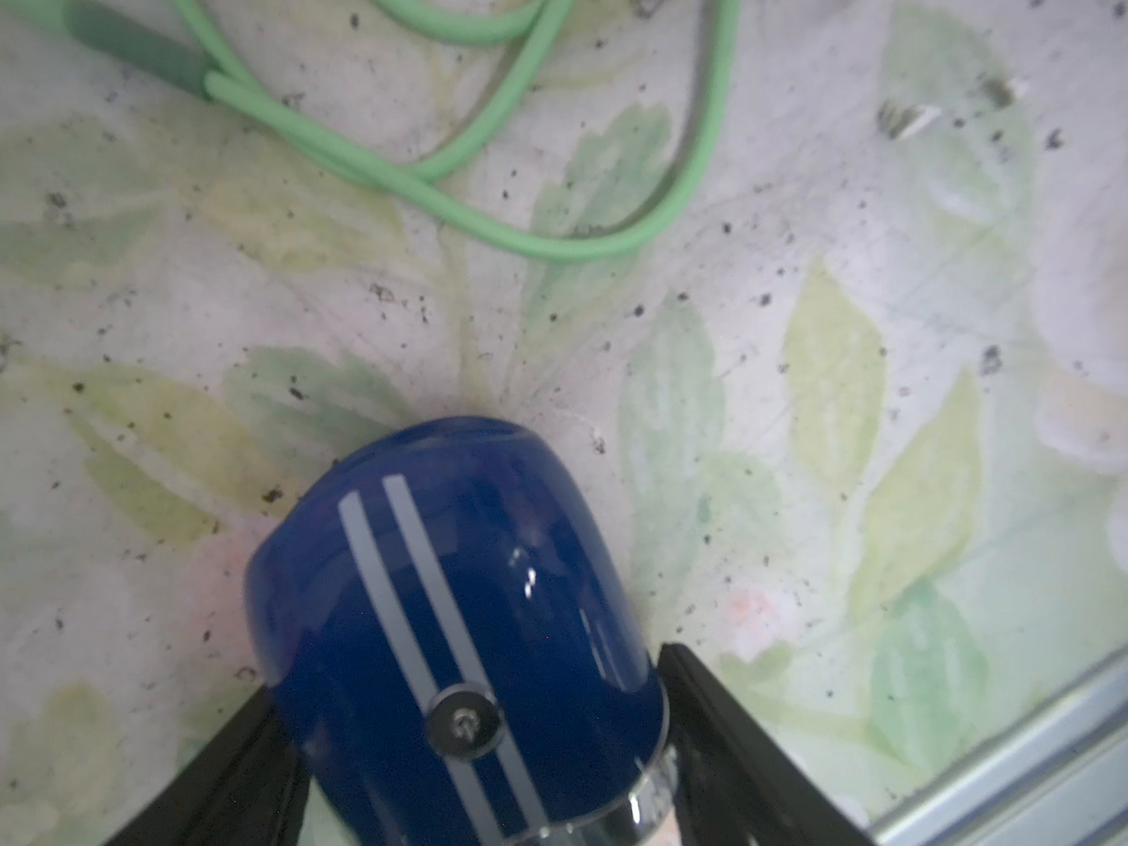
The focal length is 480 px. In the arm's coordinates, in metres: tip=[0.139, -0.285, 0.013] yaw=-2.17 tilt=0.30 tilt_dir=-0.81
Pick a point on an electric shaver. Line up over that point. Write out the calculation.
Electric shaver: at (455, 628)
Spot straight below the gripper: (495, 676)
Offset right in the picture ~ -0.007 m
Offset up in the picture ~ 0.027 m
Picture right, in the arm's axes = (cos(yaw), sin(yaw)) = (cos(-2.17), sin(-2.17)) = (-0.564, -0.826)
Picture up, in the arm's axes = (-sin(yaw), cos(yaw)) = (0.826, -0.564)
Move = offset right * picture right + offset up * picture up = -0.007 * (-0.564, -0.826) + 0.027 * (0.826, -0.564) = (0.026, -0.009) m
Target = tip + move = (0.139, -0.285) + (0.026, -0.009) = (0.165, -0.294) m
Distance to move = sqrt(0.026**2 + (-0.009)**2) = 0.028 m
Lined up before the move (within 0.02 m)? 0.028 >= 0.02, so no
